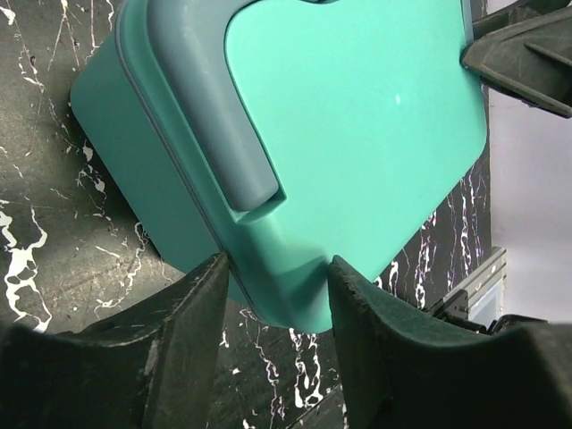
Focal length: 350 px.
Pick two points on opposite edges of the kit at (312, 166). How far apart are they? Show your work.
Physical span ≈ 22.9 cm
Edges: (106, 166), (470, 166)
Span in the image = 470 − 106 = 364 px
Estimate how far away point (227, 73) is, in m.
0.110
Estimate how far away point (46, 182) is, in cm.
21.0
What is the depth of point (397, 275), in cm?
47.2
